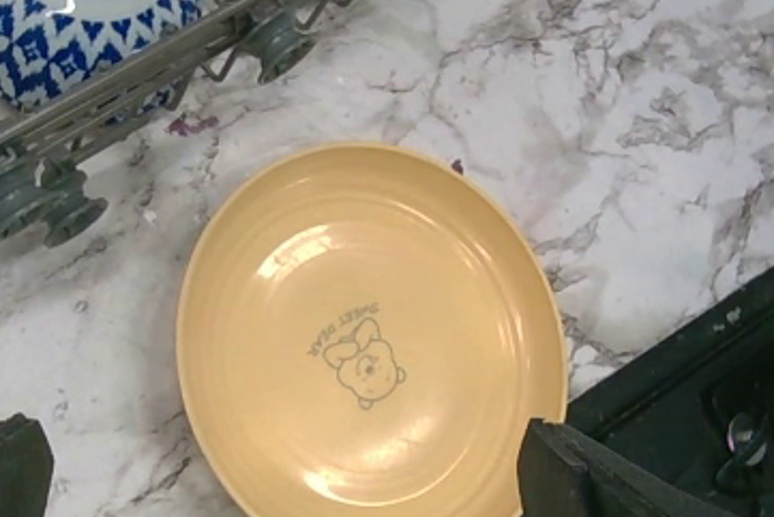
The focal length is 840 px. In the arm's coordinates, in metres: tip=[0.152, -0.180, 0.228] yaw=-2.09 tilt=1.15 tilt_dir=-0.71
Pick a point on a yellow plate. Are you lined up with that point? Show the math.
Yellow plate: pixel (371, 346)
Spot straight below the gripper: (92, 498)
Gap right in the image ≈ 0.128 m
Gap up in the image ≈ 0.075 m
Image right, in the arm's axes = (cos(yaw), sin(yaw)) = (cos(-2.09), sin(-2.09)) = (-0.496, -0.868)
Image up, in the arm's axes = (-sin(yaw), cos(yaw)) = (0.868, -0.496)
Move = gap right * image right + gap up * image up = 0.128 * (-0.496, -0.868) + 0.075 * (0.868, -0.496) = (0.002, -0.148) m
New position = tip + move = (0.152, -0.180) + (0.002, -0.148) = (0.154, -0.328) m
Distance to move = sqrt(0.002^2 + (-0.148)^2) = 0.148 m
Lined up (within 0.02 m)? 0.148 >= 0.02, so no
